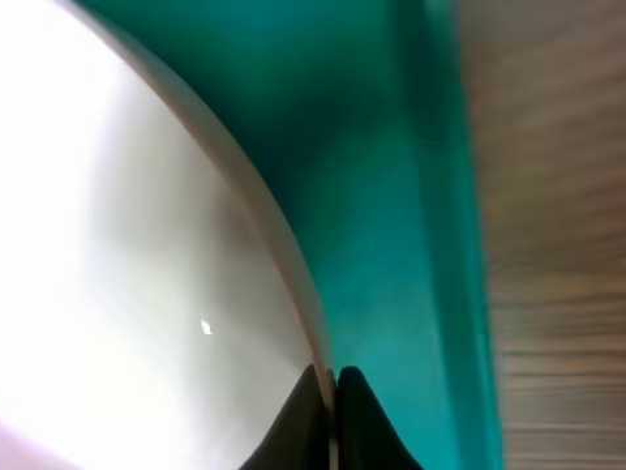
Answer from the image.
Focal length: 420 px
Input: What distance separates the spot at pixel (x=545, y=303) from the camera? (in mm)
Output: 148 millimetres
Input: Which is closer to the camera if you compare the spot at pixel (x=620, y=219) and the spot at pixel (x=571, y=439)?
Output: the spot at pixel (x=620, y=219)
Input: Camera-to-spot at pixel (x=571, y=186) range? (in mm)
Output: 132 millimetres
Input: Give me the depth of the spot at pixel (x=406, y=166). (in mm)
Output: 139 millimetres
Input: How distant is the spot at pixel (x=620, y=219) from the spot at pixel (x=545, y=303)? (in mm)
Output: 37 millimetres
